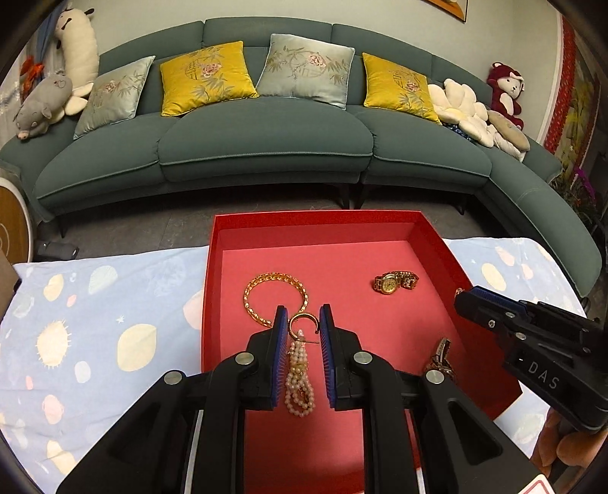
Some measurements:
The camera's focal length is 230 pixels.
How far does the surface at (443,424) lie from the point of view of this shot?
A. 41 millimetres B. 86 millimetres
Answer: A
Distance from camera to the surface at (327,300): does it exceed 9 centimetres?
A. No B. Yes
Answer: B
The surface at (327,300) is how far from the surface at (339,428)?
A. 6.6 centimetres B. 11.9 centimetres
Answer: B
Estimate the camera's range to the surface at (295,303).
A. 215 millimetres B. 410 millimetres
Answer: A
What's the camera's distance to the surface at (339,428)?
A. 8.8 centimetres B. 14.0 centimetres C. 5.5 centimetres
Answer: B
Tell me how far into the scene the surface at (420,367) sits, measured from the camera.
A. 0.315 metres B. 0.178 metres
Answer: B
